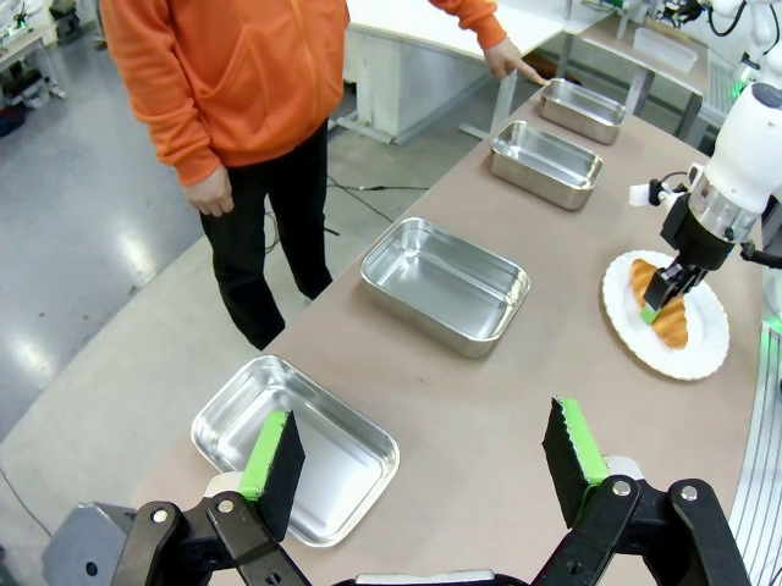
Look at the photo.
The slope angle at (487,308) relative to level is 4 degrees.
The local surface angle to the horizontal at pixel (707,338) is 9 degrees.
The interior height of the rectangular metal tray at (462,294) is 50 mm.
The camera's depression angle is 53 degrees.
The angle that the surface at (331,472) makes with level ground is 1 degree.
